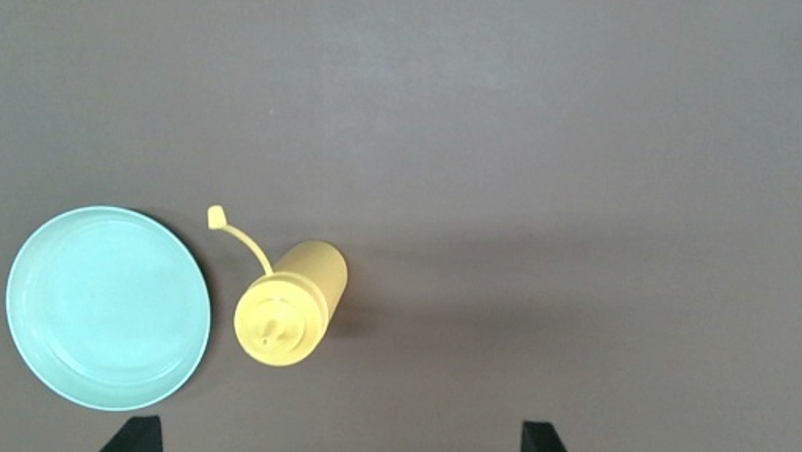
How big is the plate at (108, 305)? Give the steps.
Real size ≈ 19.6 cm
Edges: (108, 207), (108, 410)
Apparent size = 410 − 207 = 203 px
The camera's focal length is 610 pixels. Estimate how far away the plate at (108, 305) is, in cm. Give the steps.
Depth = focal length × real size / apparent size = 610 × 19.6 / 203 = 58.9 cm
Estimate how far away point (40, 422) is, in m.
0.619
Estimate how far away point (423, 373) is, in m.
0.588
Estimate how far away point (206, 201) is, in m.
0.580
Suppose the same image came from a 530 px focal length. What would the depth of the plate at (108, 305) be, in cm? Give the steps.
Depth = focal length × real size / apparent size = 530 × 19.6 / 203 = 51.2 cm
